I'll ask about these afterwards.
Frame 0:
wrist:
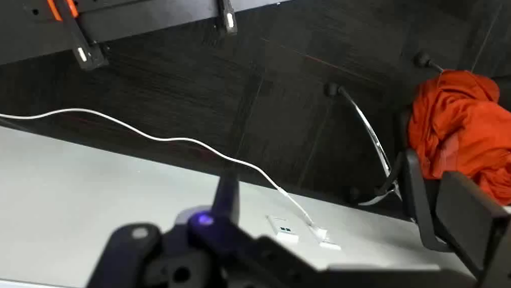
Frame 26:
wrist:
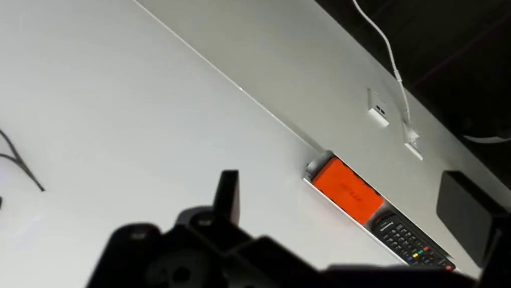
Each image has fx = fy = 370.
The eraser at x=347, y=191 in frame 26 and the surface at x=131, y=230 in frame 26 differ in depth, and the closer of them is the surface at x=131, y=230 in frame 26.
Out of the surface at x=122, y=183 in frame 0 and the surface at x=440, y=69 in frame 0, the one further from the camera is the surface at x=440, y=69 in frame 0.
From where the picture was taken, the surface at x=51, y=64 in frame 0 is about 4.4 feet away.
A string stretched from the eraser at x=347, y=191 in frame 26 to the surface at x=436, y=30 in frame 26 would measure 3.4 feet.
